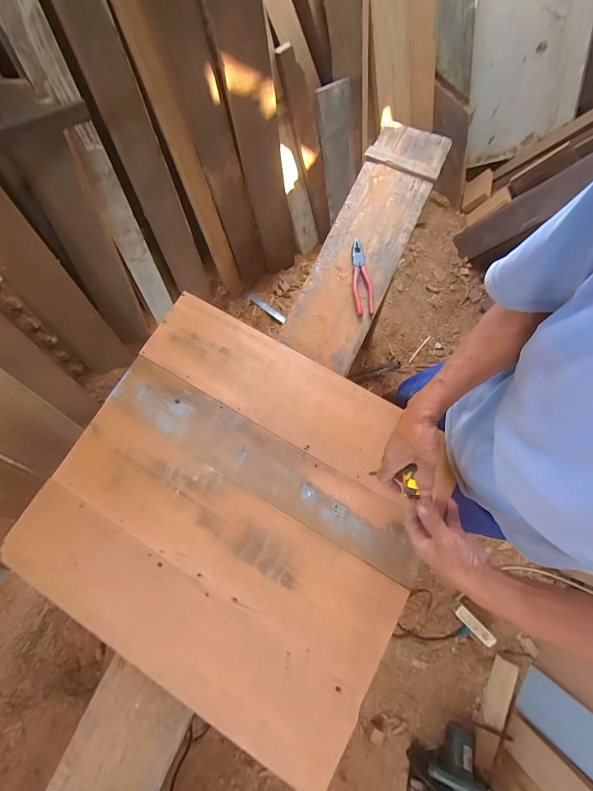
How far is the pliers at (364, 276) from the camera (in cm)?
76.2
